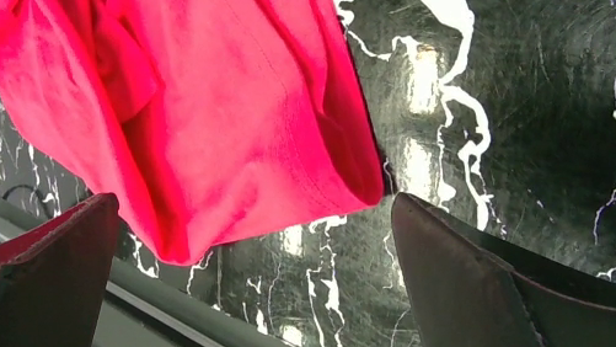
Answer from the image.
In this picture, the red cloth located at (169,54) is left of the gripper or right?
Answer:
Left!
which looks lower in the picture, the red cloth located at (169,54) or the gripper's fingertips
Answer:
In the picture, the gripper's fingertips appear lower than the red cloth located at (169,54).
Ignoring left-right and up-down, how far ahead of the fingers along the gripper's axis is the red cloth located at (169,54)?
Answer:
Roughly 0.134 m ahead of the tips.
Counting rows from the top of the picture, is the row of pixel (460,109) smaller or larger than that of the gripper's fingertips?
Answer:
The row number is smaller for pixel (460,109).
